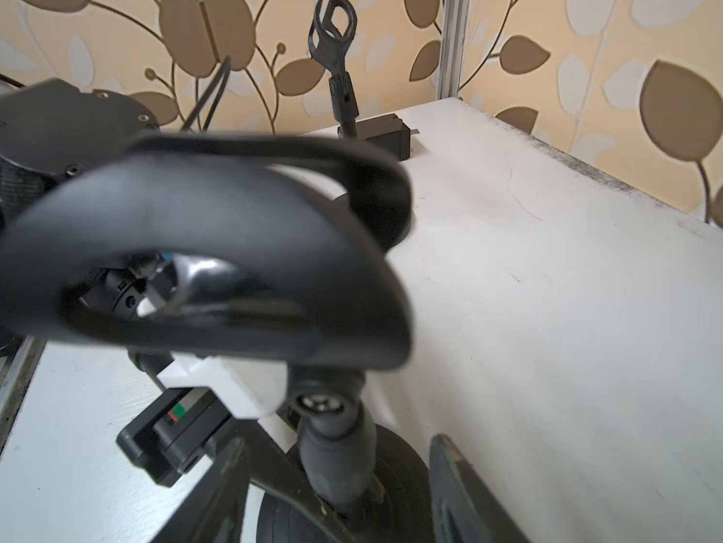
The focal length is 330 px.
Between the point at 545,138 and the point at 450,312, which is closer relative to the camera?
the point at 450,312

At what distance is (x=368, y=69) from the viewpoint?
67.7 cm

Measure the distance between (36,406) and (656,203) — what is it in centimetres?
67.8

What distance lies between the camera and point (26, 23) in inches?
17.77

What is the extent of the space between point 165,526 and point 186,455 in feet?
0.247

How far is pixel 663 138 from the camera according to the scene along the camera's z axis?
0.419 meters

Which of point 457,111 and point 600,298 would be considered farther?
point 457,111

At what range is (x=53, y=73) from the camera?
1.619 feet

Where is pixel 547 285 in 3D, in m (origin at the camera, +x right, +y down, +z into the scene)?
(0.179, 0.013, 0.334)

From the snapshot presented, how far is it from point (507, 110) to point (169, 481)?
2.294ft

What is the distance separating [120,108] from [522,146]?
55.2 centimetres

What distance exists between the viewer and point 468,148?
0.551 m

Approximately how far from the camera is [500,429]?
240 millimetres

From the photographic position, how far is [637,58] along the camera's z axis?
423 millimetres

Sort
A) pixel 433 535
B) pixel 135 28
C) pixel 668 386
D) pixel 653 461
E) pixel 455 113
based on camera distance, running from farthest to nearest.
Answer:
pixel 455 113 → pixel 135 28 → pixel 668 386 → pixel 653 461 → pixel 433 535

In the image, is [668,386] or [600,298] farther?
[600,298]

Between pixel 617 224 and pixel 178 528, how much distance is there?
0.476m

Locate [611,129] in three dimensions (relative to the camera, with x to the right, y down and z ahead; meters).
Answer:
(0.333, -0.178, 0.469)

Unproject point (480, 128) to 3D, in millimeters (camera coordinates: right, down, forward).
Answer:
(208, -237, 600)

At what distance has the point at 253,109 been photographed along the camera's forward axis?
64.2cm

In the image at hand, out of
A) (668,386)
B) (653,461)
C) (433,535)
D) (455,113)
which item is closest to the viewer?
(433,535)

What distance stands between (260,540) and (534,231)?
38.1 centimetres

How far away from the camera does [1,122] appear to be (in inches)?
4.67
